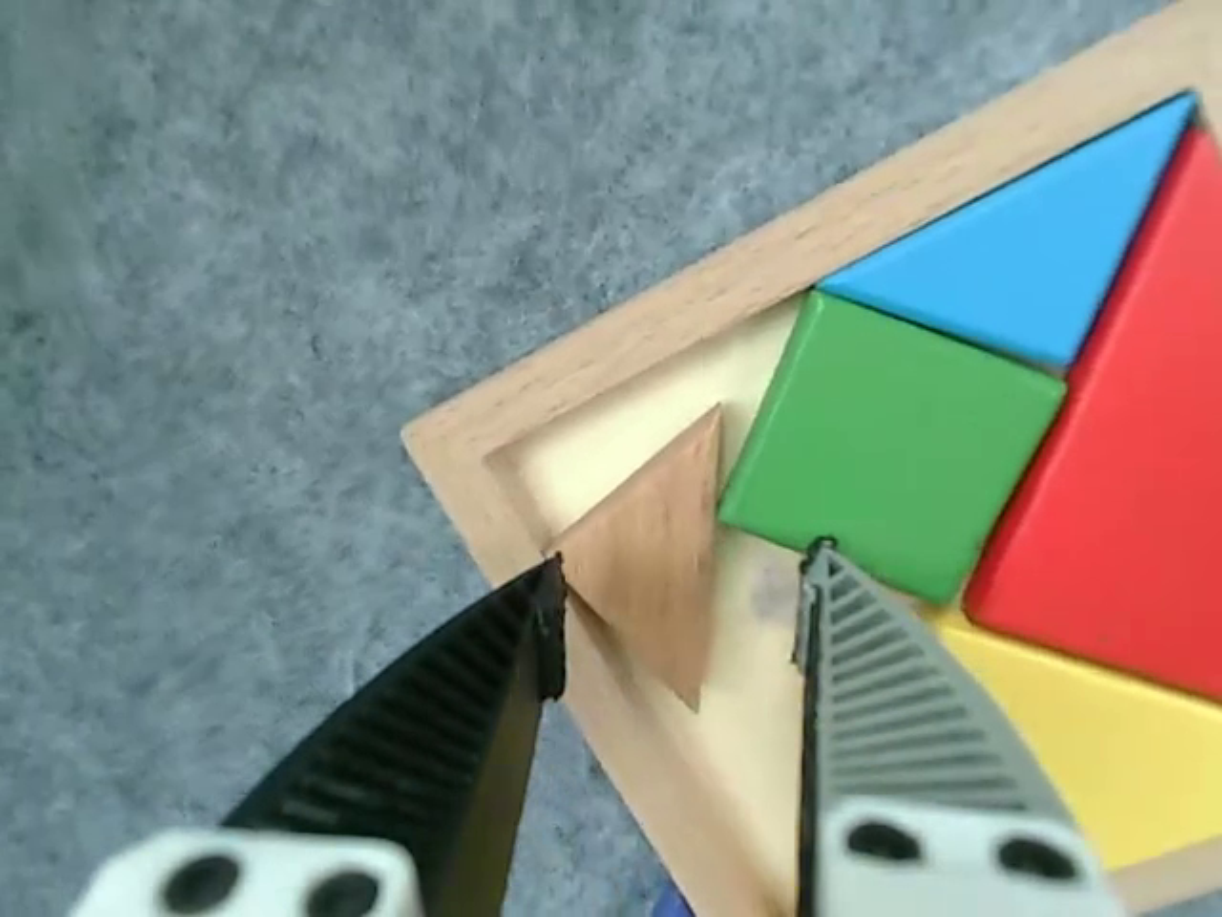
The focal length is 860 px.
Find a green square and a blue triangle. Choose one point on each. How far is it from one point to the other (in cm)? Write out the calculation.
Green square: pixel (888, 449), depth ~ 11.9 cm
Blue triangle: pixel (1041, 237), depth ~ 11.0 cm
Gap in the image plane ~ 3.2 cm
Depth gap = 11.9 - 11.0 = 0.9 cm
Distance = sqrt(gap in the image plane**2 + depth gap**2) = sqrt(3.2**2 + 0.9**2) = 3.3 cm
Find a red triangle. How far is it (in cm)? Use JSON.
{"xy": [1127, 518], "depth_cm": 11.7}
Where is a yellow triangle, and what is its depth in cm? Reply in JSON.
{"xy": [1108, 747], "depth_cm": 12.7}
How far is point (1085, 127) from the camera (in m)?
0.11
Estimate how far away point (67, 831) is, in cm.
17.5
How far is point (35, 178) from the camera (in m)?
0.14
